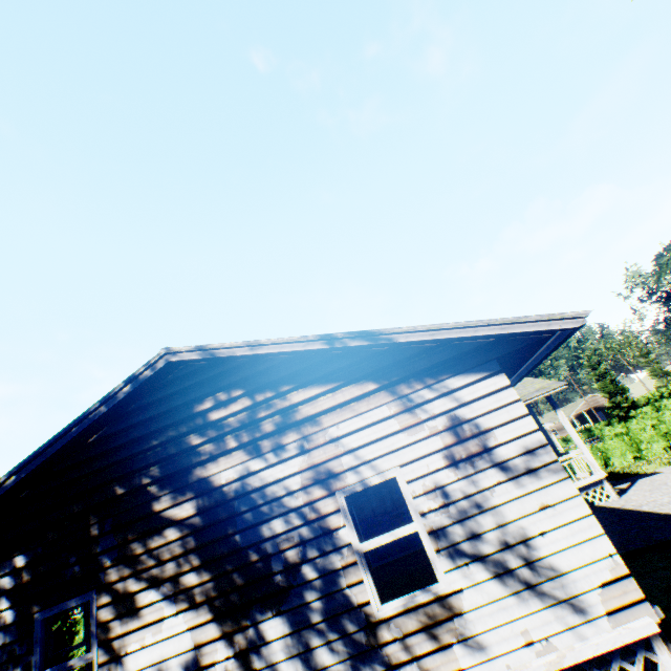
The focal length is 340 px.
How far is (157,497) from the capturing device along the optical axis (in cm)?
553

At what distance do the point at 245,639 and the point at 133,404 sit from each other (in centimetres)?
420

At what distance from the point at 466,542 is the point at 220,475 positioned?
3.79 meters

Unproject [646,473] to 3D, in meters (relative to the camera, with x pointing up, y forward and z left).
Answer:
(-6.49, 15.79, -14.63)

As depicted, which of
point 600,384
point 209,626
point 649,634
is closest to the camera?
point 649,634

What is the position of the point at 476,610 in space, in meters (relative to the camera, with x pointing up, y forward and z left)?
(-3.45, 4.21, -1.77)

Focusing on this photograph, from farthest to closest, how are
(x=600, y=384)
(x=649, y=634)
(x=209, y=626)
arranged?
(x=600, y=384)
(x=209, y=626)
(x=649, y=634)

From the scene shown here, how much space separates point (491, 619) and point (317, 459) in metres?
2.93

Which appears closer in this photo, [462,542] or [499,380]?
[462,542]

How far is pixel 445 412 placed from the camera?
17.1 feet

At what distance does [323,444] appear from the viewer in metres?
5.37

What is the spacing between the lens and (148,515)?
545 centimetres

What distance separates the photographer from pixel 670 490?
11.4m

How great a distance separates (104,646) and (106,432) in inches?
124

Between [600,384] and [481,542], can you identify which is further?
[600,384]

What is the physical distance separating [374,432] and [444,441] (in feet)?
3.42

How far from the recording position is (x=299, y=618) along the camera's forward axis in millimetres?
4523

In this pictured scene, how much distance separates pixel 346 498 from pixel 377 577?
329 cm

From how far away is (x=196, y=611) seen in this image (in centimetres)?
478

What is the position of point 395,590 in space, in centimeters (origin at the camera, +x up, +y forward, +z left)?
(-682, 897, -161)

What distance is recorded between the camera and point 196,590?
4.88 meters

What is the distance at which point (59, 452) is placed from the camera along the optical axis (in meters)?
5.71

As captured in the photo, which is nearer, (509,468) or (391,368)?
(509,468)
